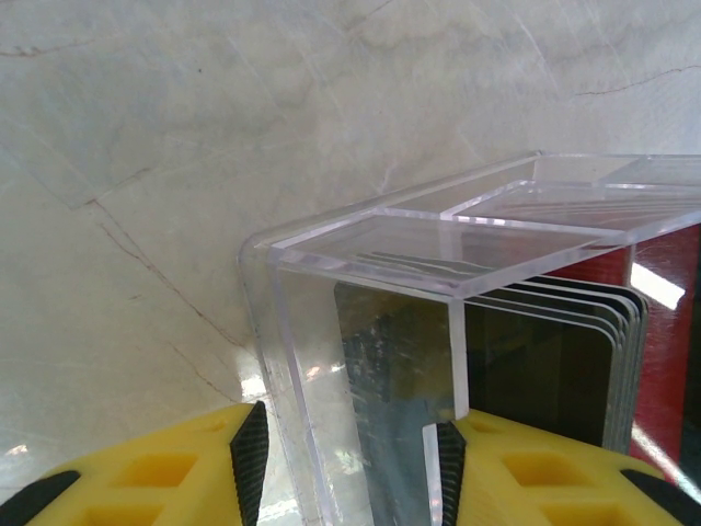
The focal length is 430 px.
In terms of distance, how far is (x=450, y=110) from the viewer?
108mm

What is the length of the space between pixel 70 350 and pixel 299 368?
0.05 meters

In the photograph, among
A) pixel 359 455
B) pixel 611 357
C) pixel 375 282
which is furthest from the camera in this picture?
pixel 359 455

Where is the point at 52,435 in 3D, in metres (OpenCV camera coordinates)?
(-0.056, 0.033, 0.081)

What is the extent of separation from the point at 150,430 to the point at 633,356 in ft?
0.31

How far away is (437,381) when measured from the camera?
89 millimetres

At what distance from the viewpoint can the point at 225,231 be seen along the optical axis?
0.09 m

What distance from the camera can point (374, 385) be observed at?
0.11m

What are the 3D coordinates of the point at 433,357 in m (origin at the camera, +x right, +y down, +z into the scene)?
(0.018, 0.019, 0.087)

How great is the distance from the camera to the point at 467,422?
0.08 meters

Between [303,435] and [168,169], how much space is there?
74 millimetres

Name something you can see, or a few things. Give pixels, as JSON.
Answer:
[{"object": "clear acrylic box", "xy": [438, 236]}]

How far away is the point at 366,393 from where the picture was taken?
113 mm

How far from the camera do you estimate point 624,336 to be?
2.67 inches

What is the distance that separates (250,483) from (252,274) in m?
0.04

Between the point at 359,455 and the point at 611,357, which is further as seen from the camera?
the point at 359,455

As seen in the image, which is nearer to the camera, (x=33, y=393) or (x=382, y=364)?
(x=33, y=393)

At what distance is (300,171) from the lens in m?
0.09
